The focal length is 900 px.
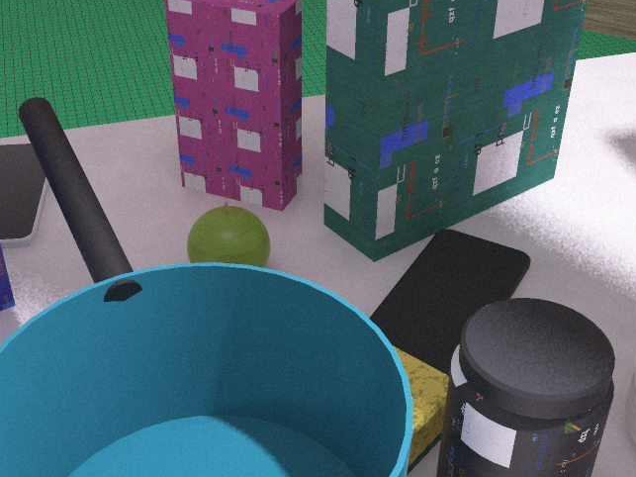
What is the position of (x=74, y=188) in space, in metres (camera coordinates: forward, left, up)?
(0.514, 0.140, 0.029)

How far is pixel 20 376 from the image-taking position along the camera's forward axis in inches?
17.37

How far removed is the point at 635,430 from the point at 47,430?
1.088ft

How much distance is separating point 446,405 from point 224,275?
13.5 cm

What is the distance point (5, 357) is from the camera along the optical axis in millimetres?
426

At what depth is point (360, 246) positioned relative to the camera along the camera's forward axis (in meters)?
0.678

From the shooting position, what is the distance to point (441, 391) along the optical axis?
1.696 feet

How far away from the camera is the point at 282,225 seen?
710mm

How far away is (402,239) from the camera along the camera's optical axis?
678 millimetres

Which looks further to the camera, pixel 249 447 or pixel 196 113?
pixel 196 113

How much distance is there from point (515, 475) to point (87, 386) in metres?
0.231

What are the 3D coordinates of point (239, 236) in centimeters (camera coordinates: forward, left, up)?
(61.3, 5.4, 0.2)

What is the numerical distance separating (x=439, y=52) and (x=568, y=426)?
292 mm

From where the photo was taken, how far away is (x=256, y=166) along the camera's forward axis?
0.710 m

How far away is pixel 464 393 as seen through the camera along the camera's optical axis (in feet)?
1.373
